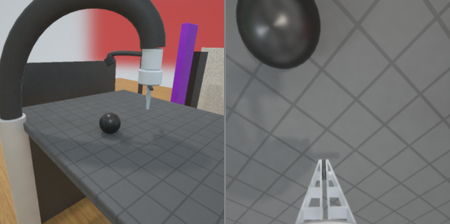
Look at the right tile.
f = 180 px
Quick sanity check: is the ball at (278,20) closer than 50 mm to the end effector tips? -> No.
